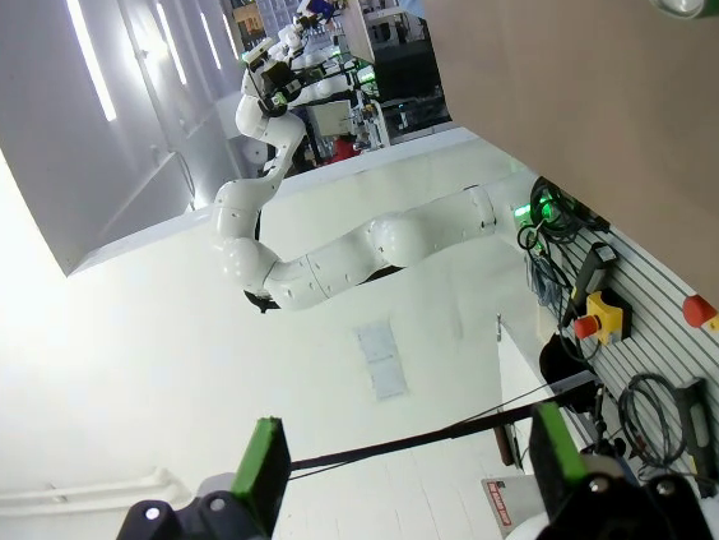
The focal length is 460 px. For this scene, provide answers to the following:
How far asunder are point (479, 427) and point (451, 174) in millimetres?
1378

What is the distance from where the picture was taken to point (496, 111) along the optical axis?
29.44 inches

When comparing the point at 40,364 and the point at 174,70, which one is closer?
the point at 40,364

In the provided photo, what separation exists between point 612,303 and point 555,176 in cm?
28.9

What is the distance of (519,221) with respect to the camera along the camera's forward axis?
913mm

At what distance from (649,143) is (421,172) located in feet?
5.043

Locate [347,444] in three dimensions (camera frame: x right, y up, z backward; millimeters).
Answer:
(-80, -1060, -2669)

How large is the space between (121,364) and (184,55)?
352.6 centimetres

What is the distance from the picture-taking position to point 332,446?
265.5cm

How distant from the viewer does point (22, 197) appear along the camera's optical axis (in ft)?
5.599

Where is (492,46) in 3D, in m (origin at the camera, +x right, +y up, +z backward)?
(0.211, 0.360, -0.663)

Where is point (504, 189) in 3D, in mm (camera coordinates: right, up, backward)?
(304, 170, -931)

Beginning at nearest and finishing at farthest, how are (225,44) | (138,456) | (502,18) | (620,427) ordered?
(502,18) → (620,427) → (138,456) → (225,44)

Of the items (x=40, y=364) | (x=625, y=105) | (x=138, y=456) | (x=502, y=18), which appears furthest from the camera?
(x=138, y=456)

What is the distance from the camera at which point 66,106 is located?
216.3 cm

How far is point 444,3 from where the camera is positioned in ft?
2.574

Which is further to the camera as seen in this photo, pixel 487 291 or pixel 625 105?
pixel 487 291

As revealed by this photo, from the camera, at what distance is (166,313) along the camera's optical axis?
6.790 feet

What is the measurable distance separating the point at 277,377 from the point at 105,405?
1046mm

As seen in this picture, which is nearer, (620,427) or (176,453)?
(620,427)

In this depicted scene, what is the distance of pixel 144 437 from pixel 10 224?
56.38 inches

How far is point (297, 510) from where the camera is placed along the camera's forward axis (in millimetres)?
2509

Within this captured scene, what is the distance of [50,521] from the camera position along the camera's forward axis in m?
2.653
